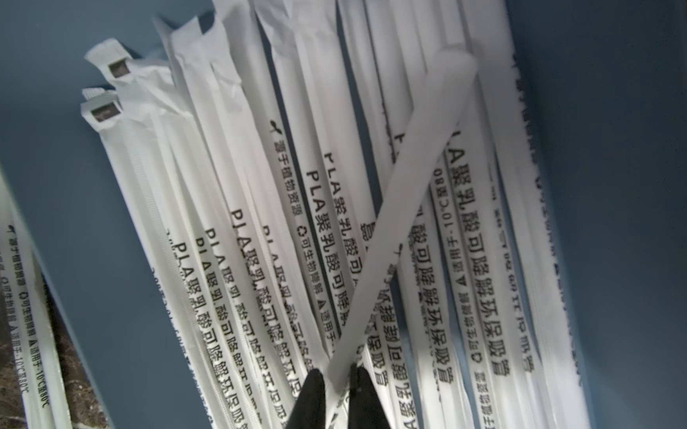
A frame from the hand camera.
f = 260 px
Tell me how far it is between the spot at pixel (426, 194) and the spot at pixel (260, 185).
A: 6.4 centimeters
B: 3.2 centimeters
A
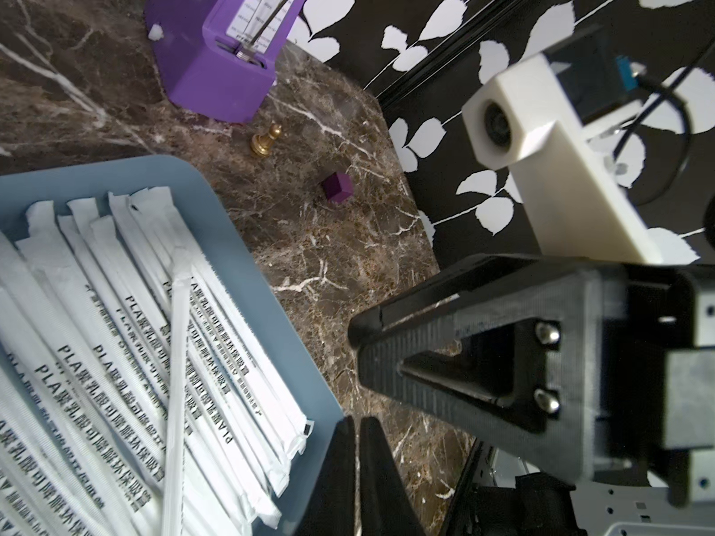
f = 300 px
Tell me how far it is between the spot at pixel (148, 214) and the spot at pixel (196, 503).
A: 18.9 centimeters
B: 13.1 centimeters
A
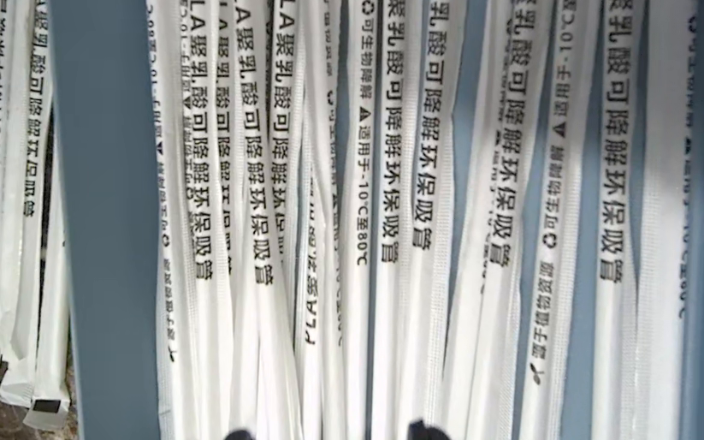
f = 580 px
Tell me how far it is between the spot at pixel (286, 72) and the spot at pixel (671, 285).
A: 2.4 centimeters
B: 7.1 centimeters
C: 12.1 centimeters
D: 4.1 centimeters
C
